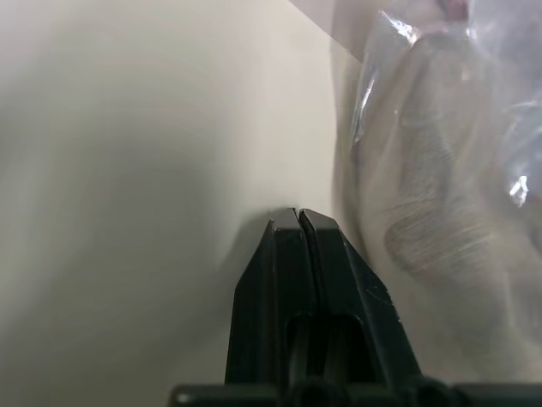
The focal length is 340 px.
Q: Figure out whether the surface at column 312, row 167 or the surface at column 216, row 196 is nearer the camera.
A: surface at column 216, row 196
Q: Figure out whether the surface at column 200, row 118 or the surface at column 319, row 161 is nearer the camera.
A: surface at column 200, row 118
Q: Figure out whether the surface at column 369, row 303 or the surface at column 243, row 207 is nearer the camera.
A: surface at column 369, row 303
